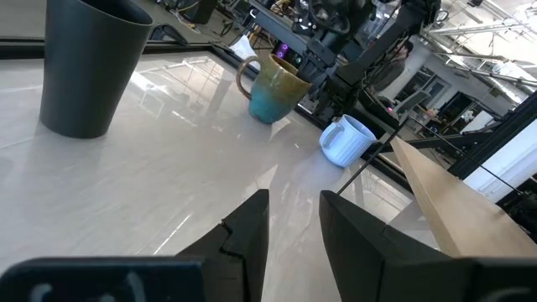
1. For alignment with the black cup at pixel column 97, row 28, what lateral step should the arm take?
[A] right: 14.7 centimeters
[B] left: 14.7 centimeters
[B]
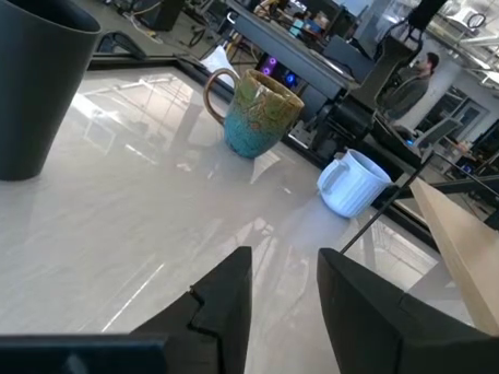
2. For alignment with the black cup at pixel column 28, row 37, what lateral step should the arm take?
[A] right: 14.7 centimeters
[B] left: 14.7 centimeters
[B]
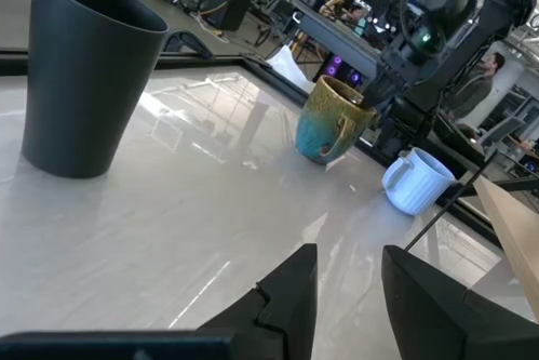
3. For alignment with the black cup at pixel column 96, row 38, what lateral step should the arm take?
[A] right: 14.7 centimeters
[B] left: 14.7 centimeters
[B]
